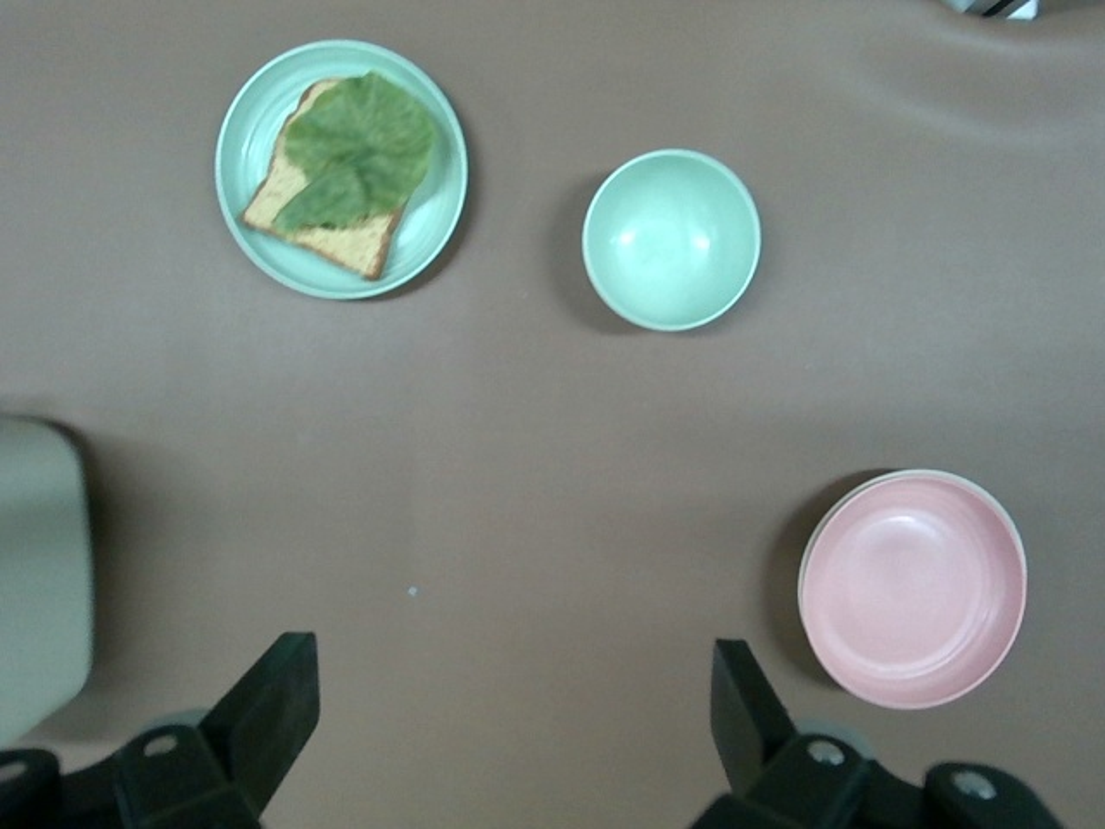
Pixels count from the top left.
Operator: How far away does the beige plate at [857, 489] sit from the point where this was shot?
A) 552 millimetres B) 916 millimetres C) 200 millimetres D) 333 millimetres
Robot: A
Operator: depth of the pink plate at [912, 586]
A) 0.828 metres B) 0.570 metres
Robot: B
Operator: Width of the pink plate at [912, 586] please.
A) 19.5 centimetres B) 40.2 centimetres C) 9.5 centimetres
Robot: A
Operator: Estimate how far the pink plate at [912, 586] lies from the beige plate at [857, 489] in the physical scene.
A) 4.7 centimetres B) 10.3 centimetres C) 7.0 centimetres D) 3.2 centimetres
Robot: B
